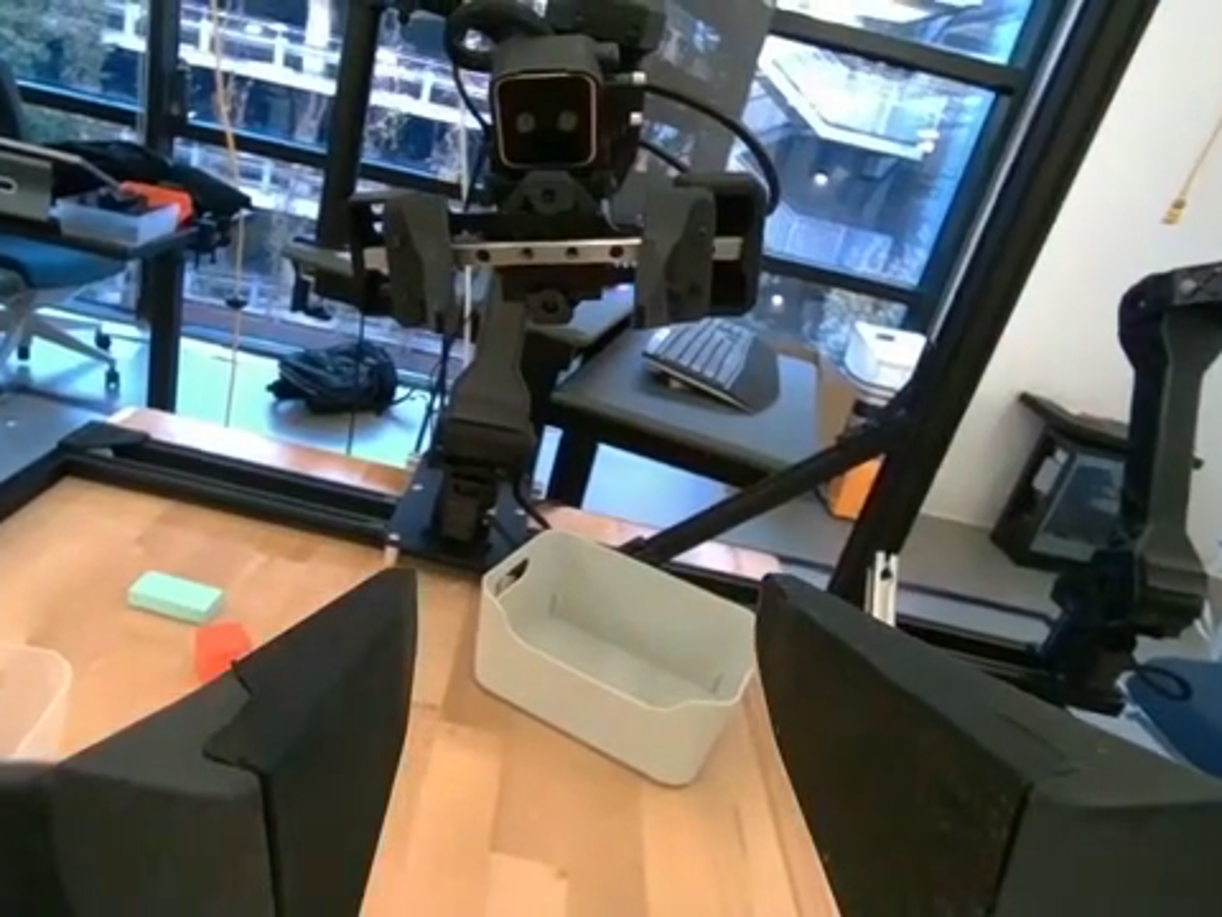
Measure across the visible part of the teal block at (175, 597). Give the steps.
Actual size ~ 6.7 cm
Edges: (133, 586), (217, 609)
Apparent size = sqrt((217 - 133)**2 + (609 - 586)**2) = 87 px
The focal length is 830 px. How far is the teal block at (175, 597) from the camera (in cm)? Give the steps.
Depth = focal length * actual size / apparent size = 830 * 6.7 / 87 = 63.9 cm
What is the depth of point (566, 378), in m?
1.13
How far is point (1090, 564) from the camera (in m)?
0.75
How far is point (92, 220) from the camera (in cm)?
185.9
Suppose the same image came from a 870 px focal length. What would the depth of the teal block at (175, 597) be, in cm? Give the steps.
Depth = focal length * actual size / apparent size = 870 * 6.7 / 87 = 67.0 cm
